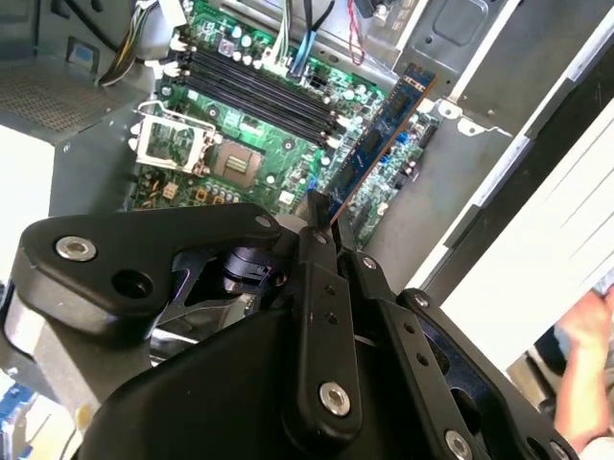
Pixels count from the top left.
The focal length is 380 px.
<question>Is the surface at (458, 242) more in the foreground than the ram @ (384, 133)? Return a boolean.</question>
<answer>False</answer>
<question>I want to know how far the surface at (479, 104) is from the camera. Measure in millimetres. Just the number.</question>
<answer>299</answer>
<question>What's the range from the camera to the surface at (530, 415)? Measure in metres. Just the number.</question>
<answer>0.086</answer>
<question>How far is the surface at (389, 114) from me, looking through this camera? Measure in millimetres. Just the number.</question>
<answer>140</answer>
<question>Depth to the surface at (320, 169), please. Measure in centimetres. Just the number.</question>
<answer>37.1</answer>
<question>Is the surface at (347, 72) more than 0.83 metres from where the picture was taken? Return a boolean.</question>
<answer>False</answer>
